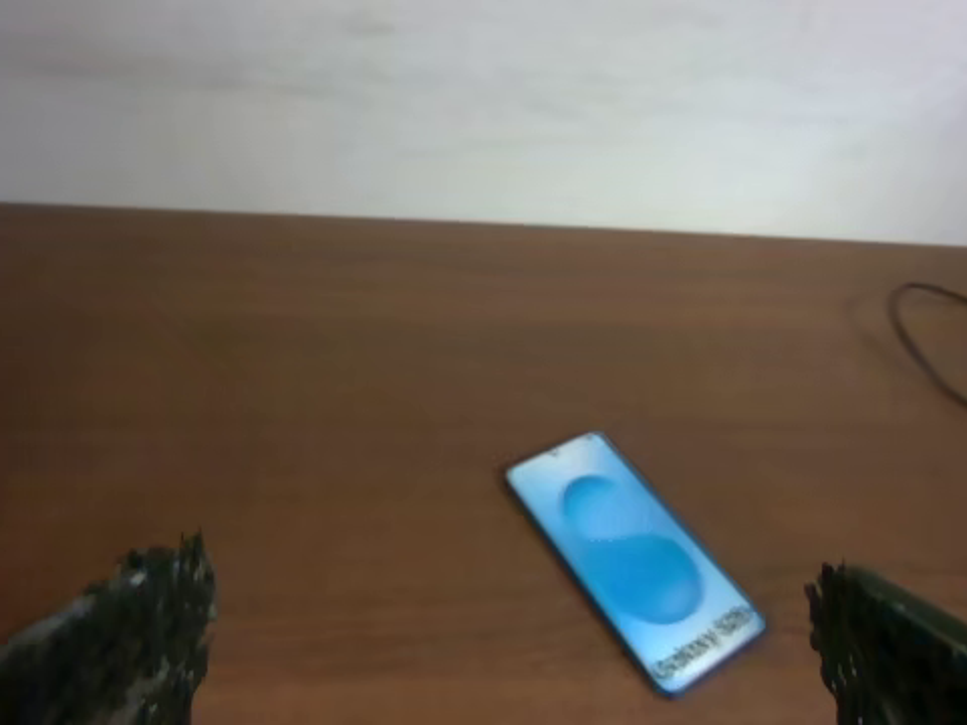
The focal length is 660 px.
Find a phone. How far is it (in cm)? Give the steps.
Pixel: (681, 617)
Edges: (558, 446), (716, 663)
Apparent span = sqrt((716 - 558)^2 + (663 - 446)^2) = 268 px
Physical span: about 15.5 cm
Depth = focal length * physical span / apparent span = 660 * 15.5 / 268 = 38.2 cm
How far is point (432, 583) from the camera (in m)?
0.358
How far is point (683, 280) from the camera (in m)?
0.599
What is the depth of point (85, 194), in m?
0.583
